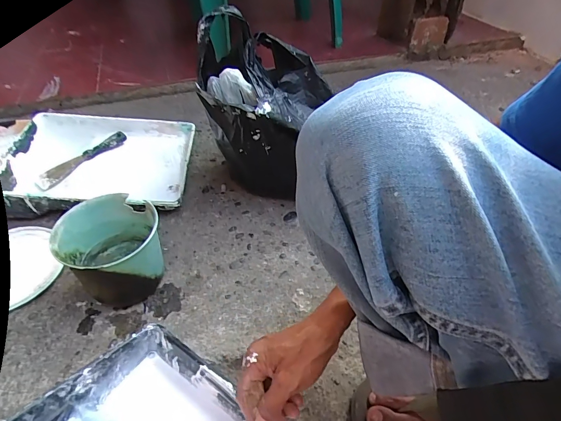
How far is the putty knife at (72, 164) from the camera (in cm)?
78.3
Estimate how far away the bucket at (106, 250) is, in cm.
53.9
